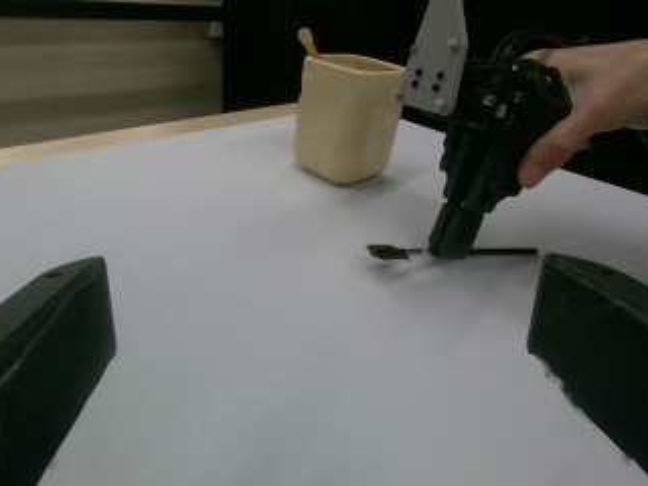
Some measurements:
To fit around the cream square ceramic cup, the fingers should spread 94 millimeters.
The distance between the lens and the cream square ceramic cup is 392 millimeters.
